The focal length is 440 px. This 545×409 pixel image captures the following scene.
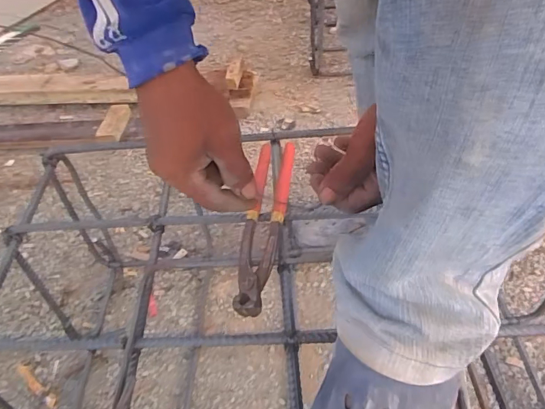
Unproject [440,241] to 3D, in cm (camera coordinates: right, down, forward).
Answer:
(7.8, 1.8, 20.6)

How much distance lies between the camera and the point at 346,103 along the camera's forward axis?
1234mm

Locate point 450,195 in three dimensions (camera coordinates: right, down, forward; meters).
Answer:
(0.074, -0.003, 0.185)

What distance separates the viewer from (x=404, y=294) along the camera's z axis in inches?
9.71

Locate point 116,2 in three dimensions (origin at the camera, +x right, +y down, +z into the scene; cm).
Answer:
(-10.4, -13.4, 29.6)

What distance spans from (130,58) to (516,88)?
9.95 inches

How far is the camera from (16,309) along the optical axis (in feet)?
2.545

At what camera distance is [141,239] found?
90.0cm

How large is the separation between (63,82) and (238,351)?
3.352ft

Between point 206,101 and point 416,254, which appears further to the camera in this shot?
point 206,101

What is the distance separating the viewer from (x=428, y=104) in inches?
7.21

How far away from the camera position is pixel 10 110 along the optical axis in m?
1.369

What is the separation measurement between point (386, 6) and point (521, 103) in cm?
8.0

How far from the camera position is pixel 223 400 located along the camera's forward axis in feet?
2.078

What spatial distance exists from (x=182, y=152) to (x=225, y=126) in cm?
3.8

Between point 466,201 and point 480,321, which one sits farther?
point 480,321

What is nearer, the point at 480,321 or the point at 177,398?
the point at 480,321

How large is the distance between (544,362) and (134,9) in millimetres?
710

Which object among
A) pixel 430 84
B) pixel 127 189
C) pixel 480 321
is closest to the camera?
pixel 430 84

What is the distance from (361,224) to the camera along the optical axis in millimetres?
814

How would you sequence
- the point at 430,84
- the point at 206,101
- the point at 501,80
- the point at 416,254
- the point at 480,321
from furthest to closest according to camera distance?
1. the point at 206,101
2. the point at 480,321
3. the point at 416,254
4. the point at 430,84
5. the point at 501,80

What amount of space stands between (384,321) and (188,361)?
18.91 inches

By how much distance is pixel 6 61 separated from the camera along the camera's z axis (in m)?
1.653
